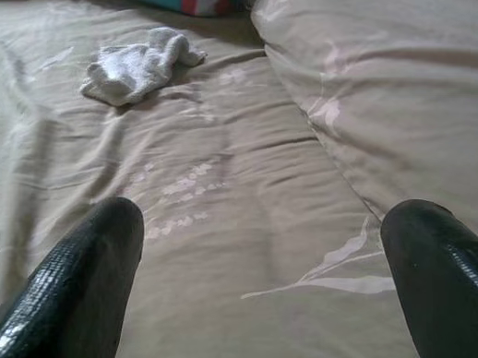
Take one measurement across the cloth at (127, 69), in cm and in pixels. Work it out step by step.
Actual size ≈ 18.1 cm
Endpoints: (86, 96), (183, 35)
Size in pixels = √((183 - 86)² + (96 - 35)²) = 115 px
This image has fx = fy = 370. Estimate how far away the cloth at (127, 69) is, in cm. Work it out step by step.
Depth = focal length · actual size / size in pixels = 370 · 18.1 / 115 = 58.2 cm
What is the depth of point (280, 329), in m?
0.301
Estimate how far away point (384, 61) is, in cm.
36.3
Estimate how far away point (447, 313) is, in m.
0.073
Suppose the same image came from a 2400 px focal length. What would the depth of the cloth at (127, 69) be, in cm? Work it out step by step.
Depth = focal length · actual size / size in pixels = 2400 · 18.1 / 115 = 377.7 cm
